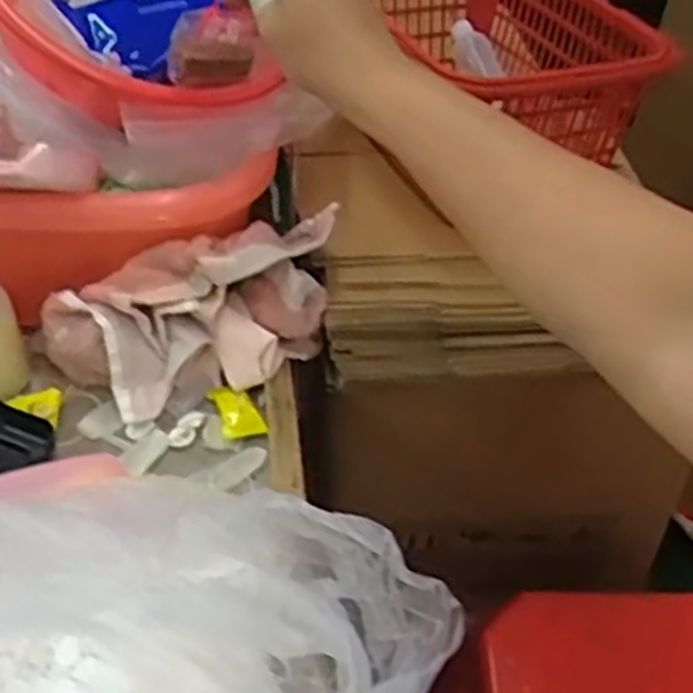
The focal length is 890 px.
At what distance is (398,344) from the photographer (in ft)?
2.076

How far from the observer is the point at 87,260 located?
61.8cm

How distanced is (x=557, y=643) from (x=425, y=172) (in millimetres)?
417

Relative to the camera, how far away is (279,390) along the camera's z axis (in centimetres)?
62.1

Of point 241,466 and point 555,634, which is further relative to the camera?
point 555,634

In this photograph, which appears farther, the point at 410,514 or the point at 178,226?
the point at 410,514

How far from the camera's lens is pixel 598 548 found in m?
0.806

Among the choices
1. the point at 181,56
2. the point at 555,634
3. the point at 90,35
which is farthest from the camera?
the point at 555,634

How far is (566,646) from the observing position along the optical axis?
0.684m

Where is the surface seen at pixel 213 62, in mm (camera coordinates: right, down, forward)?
(-82, -176, 555)

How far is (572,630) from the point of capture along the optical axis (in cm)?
69.4

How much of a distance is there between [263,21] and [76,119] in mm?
194

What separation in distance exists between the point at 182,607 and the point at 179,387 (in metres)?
0.276

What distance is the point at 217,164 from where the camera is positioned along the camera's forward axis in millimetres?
631

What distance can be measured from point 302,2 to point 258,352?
23.7 centimetres

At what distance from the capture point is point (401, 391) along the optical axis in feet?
2.171

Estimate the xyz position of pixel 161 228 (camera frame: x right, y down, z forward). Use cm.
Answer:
(-12.5, -8.0, 60.8)

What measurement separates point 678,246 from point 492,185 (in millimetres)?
94

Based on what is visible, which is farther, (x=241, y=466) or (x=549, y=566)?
(x=549, y=566)

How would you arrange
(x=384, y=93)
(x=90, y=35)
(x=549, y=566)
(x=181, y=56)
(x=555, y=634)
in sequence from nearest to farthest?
1. (x=384, y=93)
2. (x=181, y=56)
3. (x=90, y=35)
4. (x=555, y=634)
5. (x=549, y=566)

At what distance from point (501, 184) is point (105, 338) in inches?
12.00

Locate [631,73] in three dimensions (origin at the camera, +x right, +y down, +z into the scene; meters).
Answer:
(0.195, -0.187, 0.597)

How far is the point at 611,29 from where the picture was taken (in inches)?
26.37
